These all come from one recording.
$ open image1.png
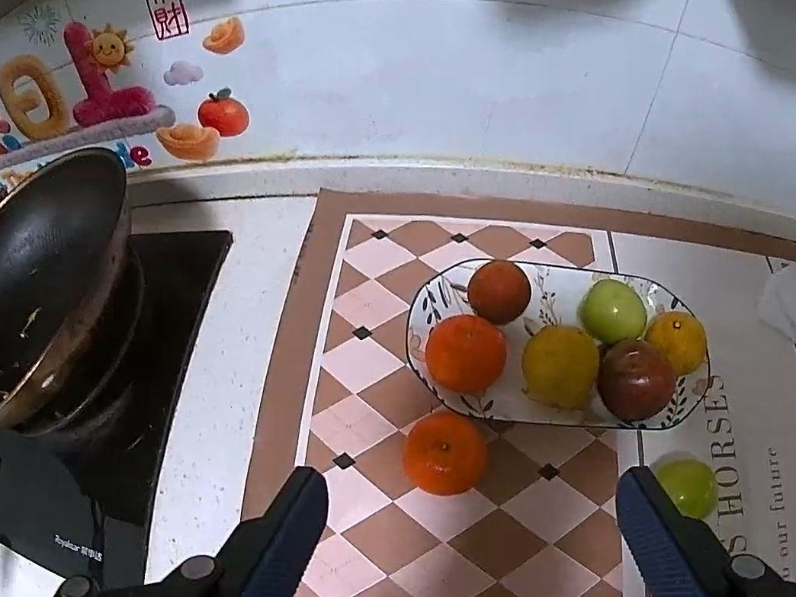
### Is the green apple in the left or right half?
Right.

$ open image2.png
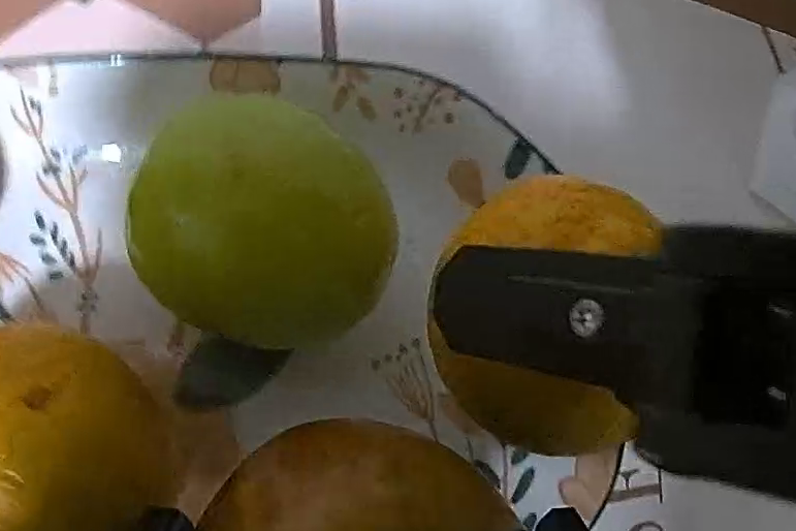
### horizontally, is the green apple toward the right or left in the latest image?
Left.

